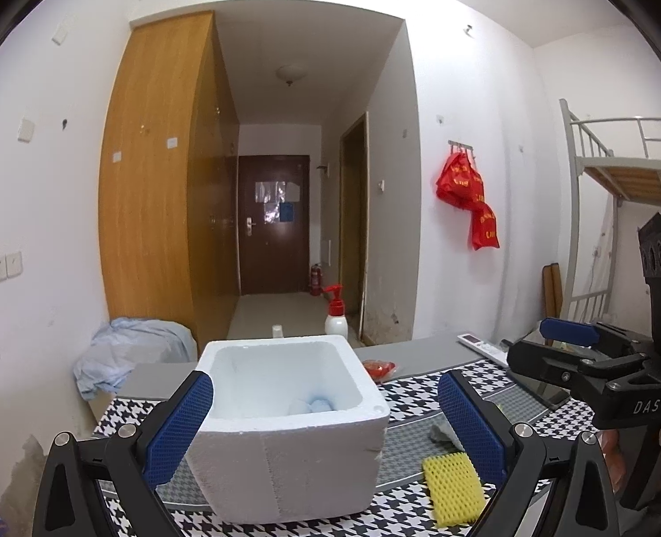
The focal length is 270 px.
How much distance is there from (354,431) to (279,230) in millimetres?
3832

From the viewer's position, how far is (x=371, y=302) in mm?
2217

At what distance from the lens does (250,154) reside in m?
3.605

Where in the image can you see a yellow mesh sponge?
(453, 487)

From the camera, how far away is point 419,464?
286 millimetres

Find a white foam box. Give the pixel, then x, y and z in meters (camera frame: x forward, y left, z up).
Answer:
[287, 432], at (0.173, 0.031, -0.120)

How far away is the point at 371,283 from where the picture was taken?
2213mm

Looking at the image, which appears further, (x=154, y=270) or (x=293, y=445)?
(x=154, y=270)

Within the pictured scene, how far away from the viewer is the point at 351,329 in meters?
2.692

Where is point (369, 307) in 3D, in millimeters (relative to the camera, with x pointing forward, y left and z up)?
(2243, -328, -325)

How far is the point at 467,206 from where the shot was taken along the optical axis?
1441 millimetres

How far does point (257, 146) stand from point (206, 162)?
2.226 m

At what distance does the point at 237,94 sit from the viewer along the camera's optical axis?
8.212 ft

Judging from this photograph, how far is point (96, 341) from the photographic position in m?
0.990

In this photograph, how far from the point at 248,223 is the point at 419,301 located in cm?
291.4

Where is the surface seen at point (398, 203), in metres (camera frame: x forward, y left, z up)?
(1.716, -0.440, 0.428)

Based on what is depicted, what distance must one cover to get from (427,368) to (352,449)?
0.418 m

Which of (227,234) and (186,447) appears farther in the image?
(227,234)

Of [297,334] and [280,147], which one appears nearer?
[297,334]
